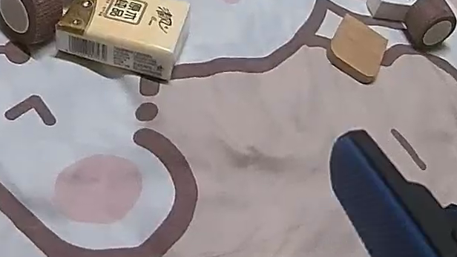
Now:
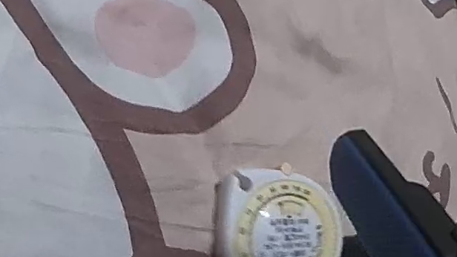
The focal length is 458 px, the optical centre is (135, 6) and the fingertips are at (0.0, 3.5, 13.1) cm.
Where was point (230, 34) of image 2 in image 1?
[170, 171]
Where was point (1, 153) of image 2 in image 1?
out of view
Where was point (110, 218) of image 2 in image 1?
out of view
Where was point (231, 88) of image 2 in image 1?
[177, 217]
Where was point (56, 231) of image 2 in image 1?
out of view
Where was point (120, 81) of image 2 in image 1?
[82, 233]
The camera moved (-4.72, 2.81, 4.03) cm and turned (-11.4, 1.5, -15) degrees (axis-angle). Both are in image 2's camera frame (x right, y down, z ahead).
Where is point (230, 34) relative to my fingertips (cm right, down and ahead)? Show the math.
In image 1: (170, 171)
Lens distortion: small
Corrected for the turn = (170, 171) rotated by (11.4, -1.5, 15) degrees = (126, 76)
Parallax in x = 126 - 230 = -104 px
Pixels from centre = 126 - 135 = -9 px
Depth = (focal length * move right - pixels from centre * move ahead) / parallax = (458 * (-4.72) - (-9) * 4.03) / (-104) = (-2161.76 - (-36.27)) / (-104) = -2125.49 / (-104) = 20.4 cm
Right of the camera = (x - centre x) * depth / focal length = (230 - 135) * 20.4 / 458 = 4.2 cm
Down from the camera = (y - centre y) * depth / focal length = (34 - 6) * 20.4 / 458 = 1.2 cm
Offset = (right, down, depth) - fingertips = (4.2, 1.2, 20.4) - (0.0, 3.5, 13.1) = (4.2, -2.3, 7.3) cm
Is that point where the fingertips would close? no
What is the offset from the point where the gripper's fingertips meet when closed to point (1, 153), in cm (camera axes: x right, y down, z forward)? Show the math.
In image 1: out of view, so can't triangulate
Depth ≈ 14.4 cm
Right of the camera ≈ -4.5 cm
Down from the camera ≈ 5.0 cm
Offset = (right, down, depth) - fingertips = (-4.5, 5.0, 14.4) - (0.0, 3.5, 13.1) = (-4.5, 1.5, 1.3) cm
Is that point where the fingertips would close? no
